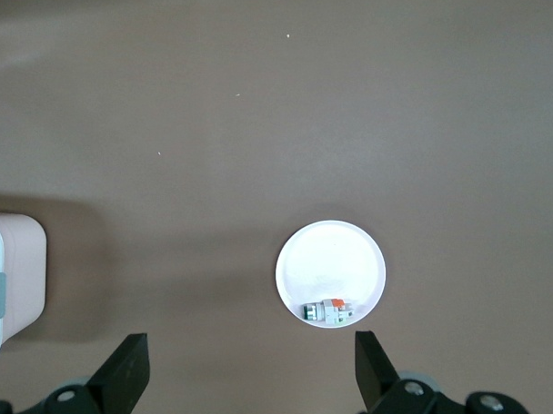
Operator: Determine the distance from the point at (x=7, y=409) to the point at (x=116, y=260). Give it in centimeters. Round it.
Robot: Approx. 56 cm
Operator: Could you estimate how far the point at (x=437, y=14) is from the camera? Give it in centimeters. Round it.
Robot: Approx. 58 cm
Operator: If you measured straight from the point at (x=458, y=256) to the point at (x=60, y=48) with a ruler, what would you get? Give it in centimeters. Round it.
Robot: Approx. 77 cm
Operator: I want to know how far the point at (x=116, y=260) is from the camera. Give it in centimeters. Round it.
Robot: Approx. 61 cm
